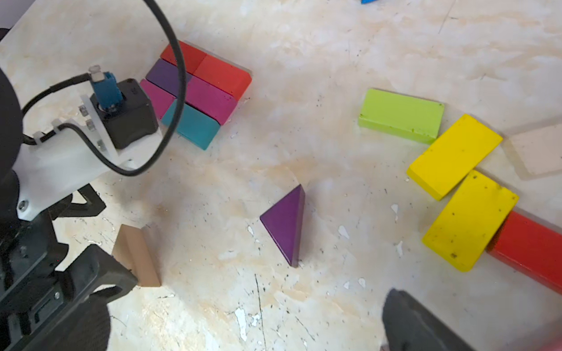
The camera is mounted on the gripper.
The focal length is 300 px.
Work out whether pixel column 318, row 67 or pixel column 269, row 274 is the more distant one.
=> Pixel column 318, row 67.
Work out whether pixel column 295, row 324 or pixel column 237, row 201 is the more distant one.
=> Pixel column 237, row 201.
Work out whether pixel column 459, row 123 or pixel column 99, row 281 is the more distant one.
=> Pixel column 459, row 123.
Estimate how far pixel column 295, row 324 lies from pixel column 459, row 123 in the physical scene.
=> 19.2 cm.
Estimate the camera's range to pixel column 312, row 241.
=> 26.0 cm.
If you stretched a string from pixel column 312, row 241 straight to pixel column 237, row 201, how long would it be?
=> 7.5 cm.
What distance separates pixel column 99, row 281 from pixel column 269, row 274?
=> 12.9 cm.
